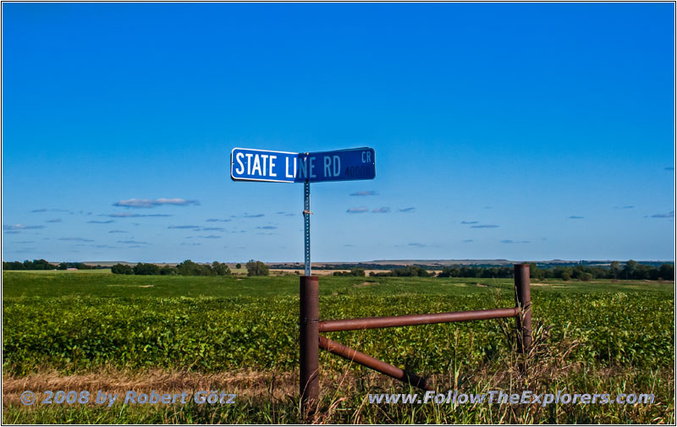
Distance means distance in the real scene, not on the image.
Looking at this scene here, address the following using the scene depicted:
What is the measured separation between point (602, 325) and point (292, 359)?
20.0 ft

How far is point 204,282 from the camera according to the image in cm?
3528

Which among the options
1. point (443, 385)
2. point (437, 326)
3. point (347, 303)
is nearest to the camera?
point (443, 385)

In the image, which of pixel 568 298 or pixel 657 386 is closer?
pixel 657 386

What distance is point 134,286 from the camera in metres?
31.8

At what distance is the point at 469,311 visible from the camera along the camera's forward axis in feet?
13.7

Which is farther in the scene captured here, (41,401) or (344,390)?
(41,401)

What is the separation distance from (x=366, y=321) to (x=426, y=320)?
0.48 m

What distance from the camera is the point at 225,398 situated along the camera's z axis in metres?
4.81

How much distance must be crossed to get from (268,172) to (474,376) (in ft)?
9.37

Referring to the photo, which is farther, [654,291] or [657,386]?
[654,291]

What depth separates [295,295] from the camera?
82.0 feet

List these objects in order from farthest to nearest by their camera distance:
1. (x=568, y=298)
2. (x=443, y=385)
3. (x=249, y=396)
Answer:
(x=568, y=298) > (x=249, y=396) > (x=443, y=385)

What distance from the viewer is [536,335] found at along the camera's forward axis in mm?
4496

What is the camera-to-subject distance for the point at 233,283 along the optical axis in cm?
3594

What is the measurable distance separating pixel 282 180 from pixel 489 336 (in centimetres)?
479

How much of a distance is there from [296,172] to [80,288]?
85.8ft

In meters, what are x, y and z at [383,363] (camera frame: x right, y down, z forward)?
(0.31, 1.04, 3.71)

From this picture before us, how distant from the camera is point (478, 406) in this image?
3.71m

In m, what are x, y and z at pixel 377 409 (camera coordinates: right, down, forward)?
(0.27, 1.35, 3.68)

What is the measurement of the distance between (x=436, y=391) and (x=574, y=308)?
38.2ft

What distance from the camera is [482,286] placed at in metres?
33.2

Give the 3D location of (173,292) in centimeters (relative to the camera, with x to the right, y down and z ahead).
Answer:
(-892, 431, 2894)
